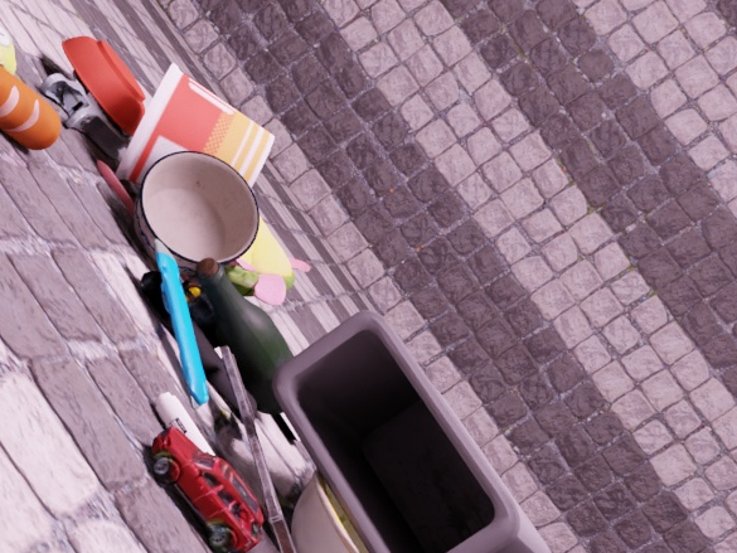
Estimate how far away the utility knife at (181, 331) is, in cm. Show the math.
Edges: (160, 241), (201, 404)
Physical size across the line of sight ≈ 13.4 cm
Size in the image = sqrt((201 - 160)^2 + (404 - 241)^2) = 168 px
Focal length ≈ 1160 px
Distance from the camera = focal length * physical size / size in the image = 1160 * 13.4 / 168 = 92.5 cm
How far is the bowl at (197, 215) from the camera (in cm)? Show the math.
Edges: (136, 208), (258, 208)
Physical size across the line of sight ≈ 11.2 cm
Size in the image = 258 - 136 = 122 px
Distance from the camera = focal length * physical size / size in the image = 1160 * 11.2 / 122 = 106.5 cm
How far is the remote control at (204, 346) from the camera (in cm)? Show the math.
Edges: (145, 273), (238, 413)
Physical size across the line of sight ≈ 14.2 cm
Size in the image = sqrt((238 - 145)^2 + (413 - 273)^2) = 168 px
Distance from the camera = focal length * physical size / size in the image = 1160 * 14.2 / 168 = 98.0 cm
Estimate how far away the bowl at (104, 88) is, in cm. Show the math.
Edges: (67, 39), (137, 127)
Physical size across the line of sight ≈ 11.8 cm
Size in the image = sqrt((137 - 67)^2 + (127 - 39)^2) = 112 px
Distance from the camera = focal length * physical size / size in the image = 1160 * 11.8 / 112 = 122.2 cm
